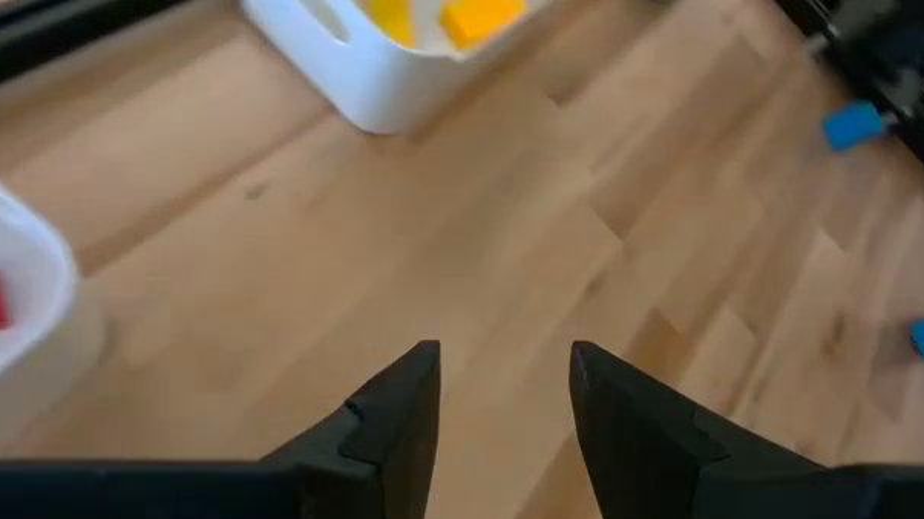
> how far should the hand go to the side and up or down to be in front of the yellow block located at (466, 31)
Left: 0 in, up: 4 in.
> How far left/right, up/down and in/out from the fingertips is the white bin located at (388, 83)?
Left: 2 in, up: 2 in, forward: 6 in.
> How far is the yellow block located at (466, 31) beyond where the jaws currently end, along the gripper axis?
10 in.
